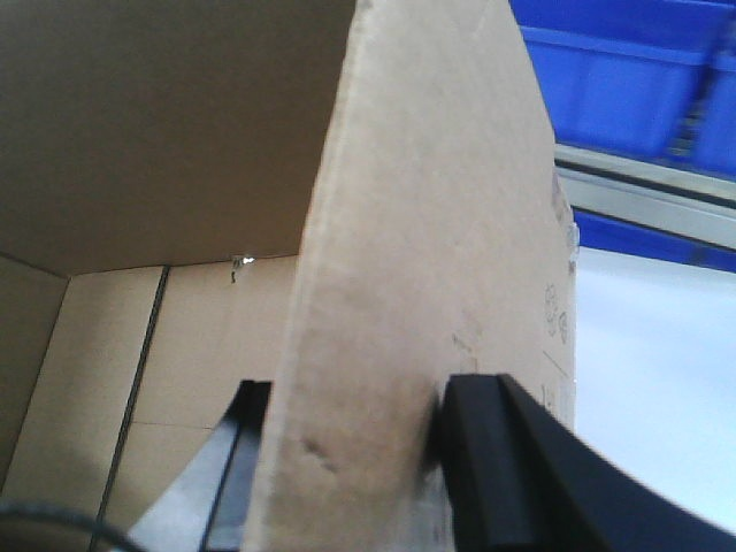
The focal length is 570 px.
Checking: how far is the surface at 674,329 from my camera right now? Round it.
Looks like 26 in.
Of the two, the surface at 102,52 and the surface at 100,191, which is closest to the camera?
The closer one is the surface at 102,52.
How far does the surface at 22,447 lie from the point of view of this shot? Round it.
16 in from the camera.
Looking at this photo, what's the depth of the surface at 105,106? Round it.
9 in, roughly.
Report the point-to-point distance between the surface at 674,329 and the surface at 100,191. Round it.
Roughly 24 in.
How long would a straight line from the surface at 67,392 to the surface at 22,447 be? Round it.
2 in or so.
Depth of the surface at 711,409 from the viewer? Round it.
Around 22 in.
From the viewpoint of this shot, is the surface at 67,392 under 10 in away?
Nope
